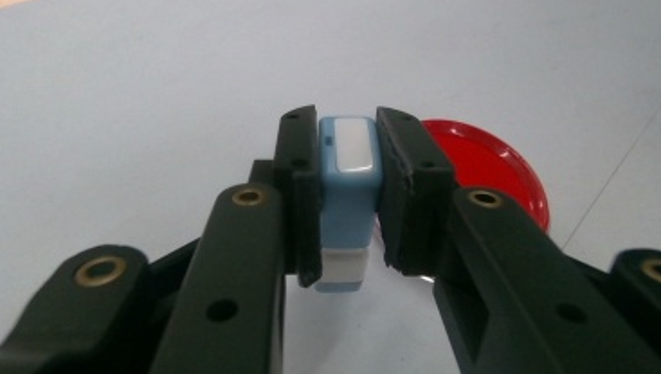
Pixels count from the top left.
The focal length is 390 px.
Say which is more distant from the camera: the small blue-and-white stamp seen at (x=348, y=166) or the point at (x=307, y=2).
=> point at (x=307, y=2)
Depth-wise, which is further back, the point at (x=472, y=159) or the point at (x=60, y=261)?
=> point at (x=472, y=159)
Q: distance between the point at (x=307, y=2) and the small blue-and-white stamp seen at (x=348, y=166)? Measure in inches. Leave out the unit.
=> 7.4
Can you tell how far the point at (x=436, y=27) is from the camera? Measure in inches. Leave out the unit.
=> 10.0
